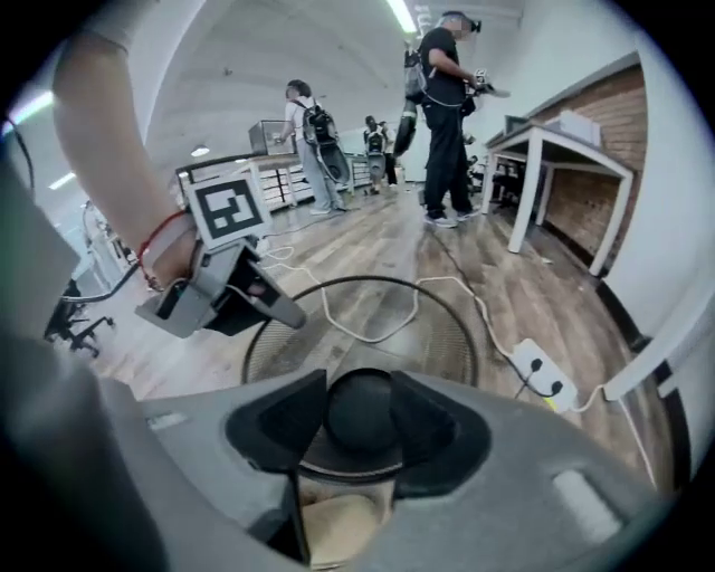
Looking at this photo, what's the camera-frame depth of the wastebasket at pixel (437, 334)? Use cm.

The depth is 47.1 cm.

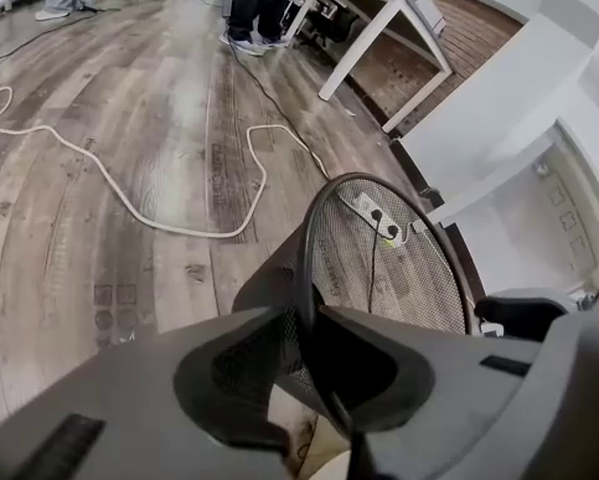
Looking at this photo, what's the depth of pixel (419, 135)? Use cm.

The depth is 101.8 cm.

